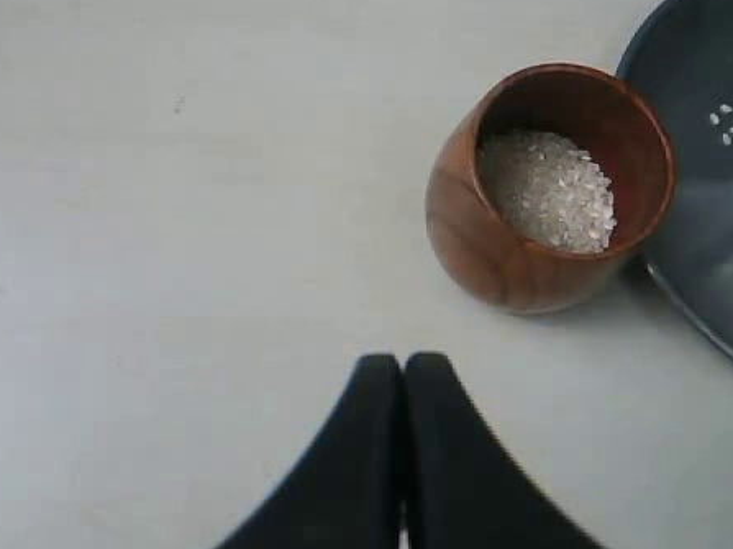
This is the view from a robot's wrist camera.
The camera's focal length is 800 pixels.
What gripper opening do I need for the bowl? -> approx. 8.7 cm
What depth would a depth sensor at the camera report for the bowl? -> approx. 25.3 cm
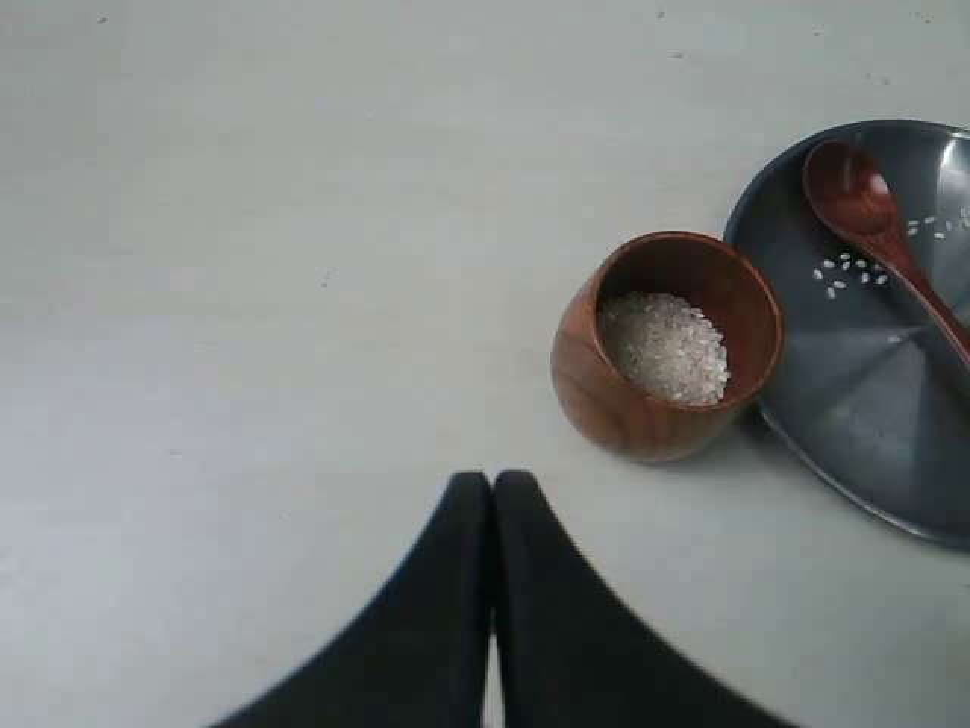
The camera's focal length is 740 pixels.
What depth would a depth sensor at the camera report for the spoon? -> approx. 35.9 cm
